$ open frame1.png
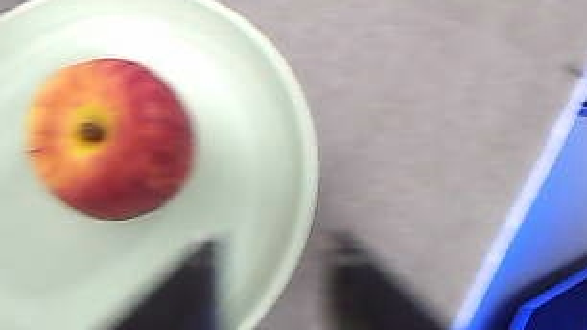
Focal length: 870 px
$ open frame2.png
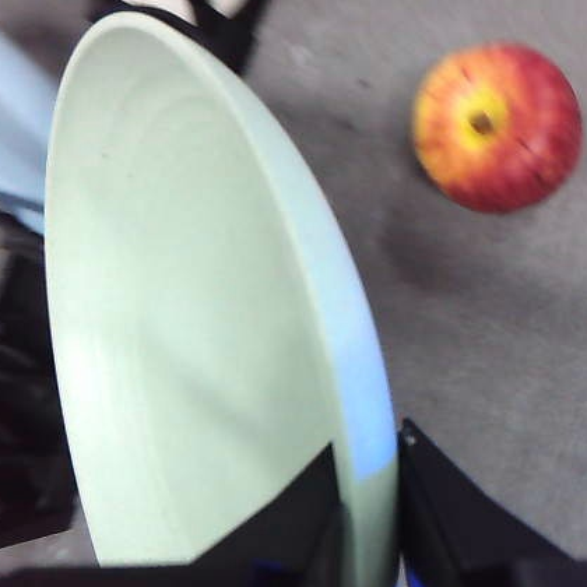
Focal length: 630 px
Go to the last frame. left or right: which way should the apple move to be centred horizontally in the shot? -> left
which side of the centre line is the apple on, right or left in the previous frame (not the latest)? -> left
